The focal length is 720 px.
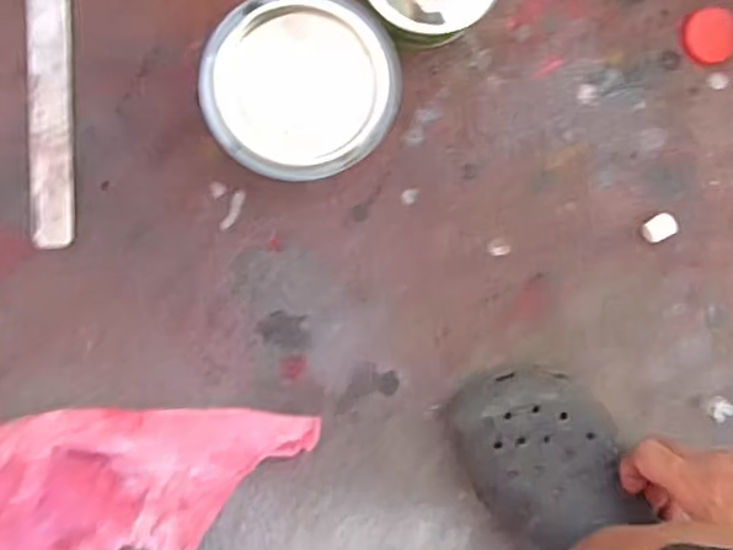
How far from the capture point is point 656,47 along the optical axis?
549mm

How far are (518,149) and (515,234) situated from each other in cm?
6.7

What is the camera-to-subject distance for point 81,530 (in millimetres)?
563

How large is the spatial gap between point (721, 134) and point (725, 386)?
0.21 meters

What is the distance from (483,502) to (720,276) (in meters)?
0.26

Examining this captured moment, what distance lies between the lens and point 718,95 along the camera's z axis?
0.56 meters

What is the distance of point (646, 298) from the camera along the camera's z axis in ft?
1.90

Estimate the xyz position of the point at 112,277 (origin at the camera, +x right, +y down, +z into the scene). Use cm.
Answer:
(-18.1, -0.2, 55.2)

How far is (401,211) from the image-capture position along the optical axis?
552 mm

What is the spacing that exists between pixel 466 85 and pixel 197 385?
0.30 meters

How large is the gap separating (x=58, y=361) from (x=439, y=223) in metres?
0.29

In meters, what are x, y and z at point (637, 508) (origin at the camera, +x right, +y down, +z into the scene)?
(0.200, 0.168, 0.543)

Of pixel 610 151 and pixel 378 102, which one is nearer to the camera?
pixel 378 102

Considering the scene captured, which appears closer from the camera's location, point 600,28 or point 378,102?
point 378,102

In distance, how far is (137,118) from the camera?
0.53 metres

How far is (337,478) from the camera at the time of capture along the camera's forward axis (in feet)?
1.91

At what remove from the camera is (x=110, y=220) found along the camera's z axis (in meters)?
0.55

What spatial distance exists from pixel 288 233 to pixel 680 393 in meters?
0.34

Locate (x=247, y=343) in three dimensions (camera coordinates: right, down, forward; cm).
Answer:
(-8.6, 4.8, 56.7)

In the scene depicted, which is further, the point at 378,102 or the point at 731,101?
the point at 731,101

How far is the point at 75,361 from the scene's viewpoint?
0.56 meters
